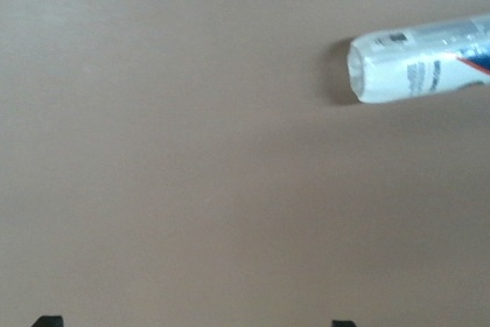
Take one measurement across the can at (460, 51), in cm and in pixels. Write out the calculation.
True size ≈ 6.9 cm
Opposite edges: (455, 20), (467, 86)
Apparent size = √((467 − 455)² + (86 − 20)²) = 67 px
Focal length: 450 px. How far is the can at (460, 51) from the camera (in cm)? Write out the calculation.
Distance = focal length × true size ÷ apparent size = 450 × 6.9 ÷ 67 = 46.3 cm
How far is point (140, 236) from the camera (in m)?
0.596
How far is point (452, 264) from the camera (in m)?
0.623
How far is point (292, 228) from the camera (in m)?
0.598
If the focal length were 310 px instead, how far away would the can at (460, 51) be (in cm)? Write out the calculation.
Distance = focal length × true size ÷ apparent size = 310 × 6.9 ÷ 67 = 31.9 cm
